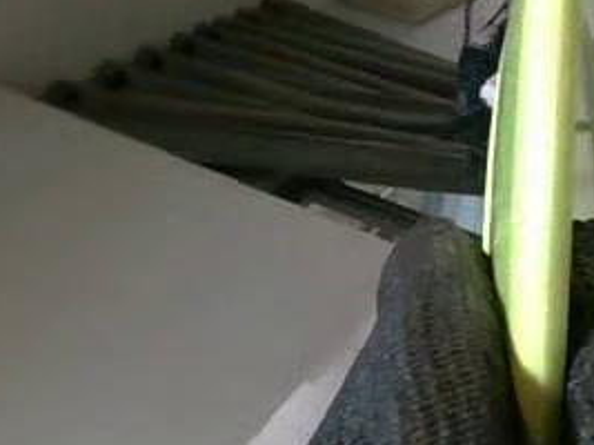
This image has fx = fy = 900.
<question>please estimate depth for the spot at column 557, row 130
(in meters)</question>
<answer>about 0.071 m</answer>
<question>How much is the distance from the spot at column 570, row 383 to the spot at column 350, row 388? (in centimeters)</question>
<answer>about 1.8 cm</answer>
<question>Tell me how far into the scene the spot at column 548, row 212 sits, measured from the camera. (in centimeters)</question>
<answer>about 7.0 cm</answer>
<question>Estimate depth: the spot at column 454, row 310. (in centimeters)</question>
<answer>about 7.2 cm</answer>
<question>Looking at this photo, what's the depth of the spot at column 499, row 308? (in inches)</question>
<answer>about 3.0 in</answer>
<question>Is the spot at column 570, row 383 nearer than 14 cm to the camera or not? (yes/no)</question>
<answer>yes</answer>
